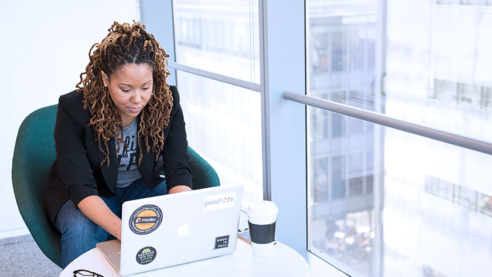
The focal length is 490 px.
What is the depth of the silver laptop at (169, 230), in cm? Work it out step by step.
Endpoints: (97, 244), (240, 218)
Real span ≈ 36.0 cm
Span in pixels = √((240 − 97)² + (244 − 218)²) = 145 px
Depth = focal length × real span / span in pixels = 490 × 36.0 / 145 = 121.7 cm
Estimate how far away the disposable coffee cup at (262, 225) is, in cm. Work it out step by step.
Endpoints: (261, 201), (268, 255)
Real span ≈ 14.8 cm
Span in pixels = √((268 − 261)² + (255 − 201)²) = 54 px
Depth = focal length × real span / span in pixels = 490 × 14.8 / 54 = 134.3 cm
